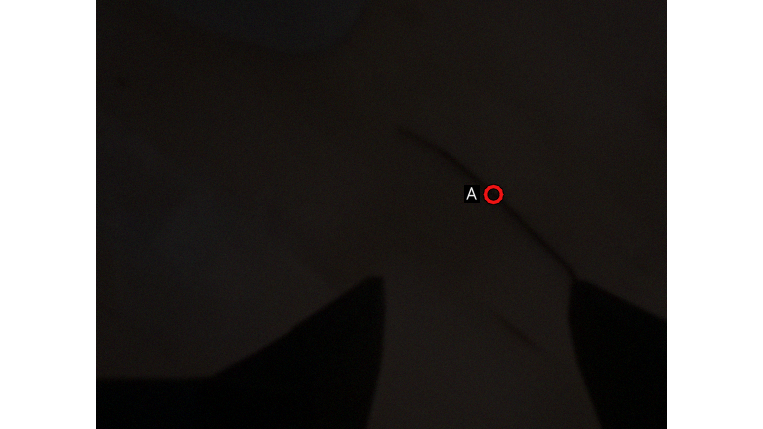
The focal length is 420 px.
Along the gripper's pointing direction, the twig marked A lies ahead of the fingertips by 12.9 centimeters.
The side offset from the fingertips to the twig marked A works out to 2.1 centimeters to the right.
